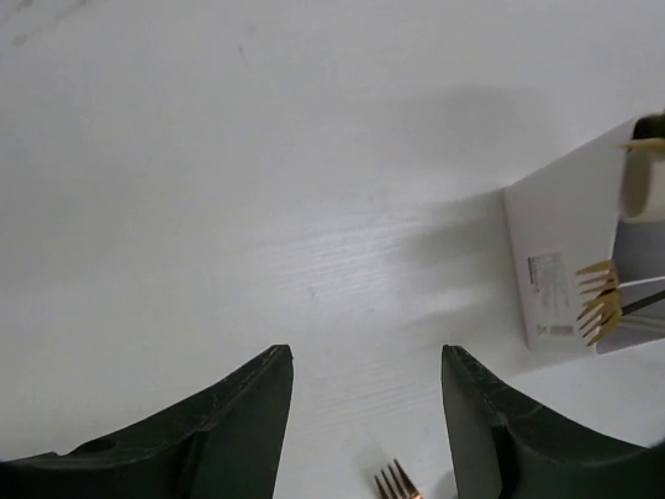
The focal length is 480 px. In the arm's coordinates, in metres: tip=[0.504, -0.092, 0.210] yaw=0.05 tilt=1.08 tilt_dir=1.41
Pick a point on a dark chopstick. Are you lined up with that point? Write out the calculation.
Dark chopstick: at (643, 301)
Where the gripper would land if it went straight down: (273, 366)
Error right in the picture ≈ 0.258 m
Error up in the picture ≈ 0.046 m
Picture right, in the arm's axes = (cos(yaw), sin(yaw)) = (cos(0.05), sin(0.05)) = (0.999, 0.050)
Picture up, in the arm's axes = (-sin(yaw), cos(yaw)) = (-0.050, 0.999)
Move = error right × picture right + error up × picture up = 0.258 × (0.999, 0.050) + 0.046 × (-0.050, 0.999) = (0.255, 0.059) m
Target = tip + move = (0.504, -0.092) + (0.255, 0.059) = (0.759, -0.033) m
Distance to move = √(0.255² + 0.059²) = 0.262 m
Lined up (within 0.02 m)? 0.262 ≥ 0.02, so no
